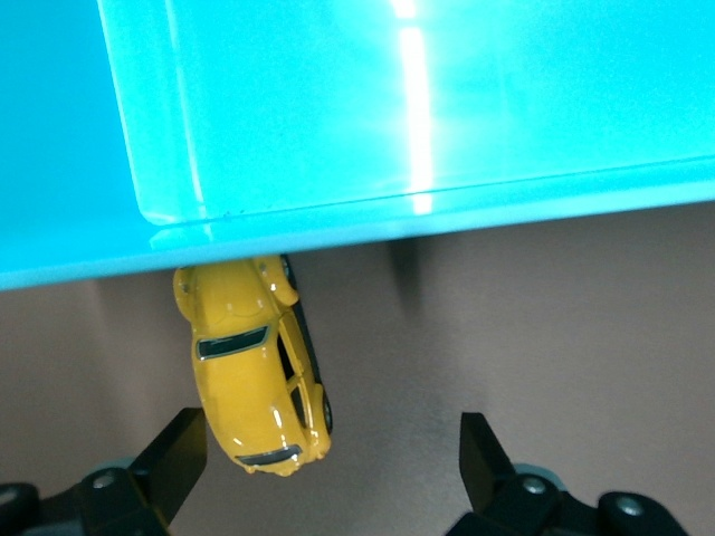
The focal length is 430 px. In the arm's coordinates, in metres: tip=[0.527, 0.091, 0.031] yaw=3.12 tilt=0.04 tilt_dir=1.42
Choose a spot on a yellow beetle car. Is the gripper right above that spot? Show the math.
Yellow beetle car: at (264, 399)
Where the gripper would land: (339, 393)
Offset right in the picture ≈ -0.027 m
Offset up in the picture ≈ 0.012 m
Picture right, in the arm's axes = (cos(yaw), sin(yaw)) = (cos(3.12), sin(3.12)) = (-1.000, 0.022)
Picture up, in the arm's axes = (-sin(yaw), cos(yaw)) = (-0.022, -1.000)
Move = offset right × picture right + offset up × picture up = -0.027 × (-1.000, 0.022) + 0.012 × (-0.022, -1.000) = (0.027, -0.013) m
Target = tip + move = (0.527, 0.091) + (0.027, -0.013) = (0.554, 0.078) m
Length of the move = √(0.027² + (-0.013)²) = 0.030 m
Lined up (within 0.02 m)? 0.030 ≥ 0.02, so no
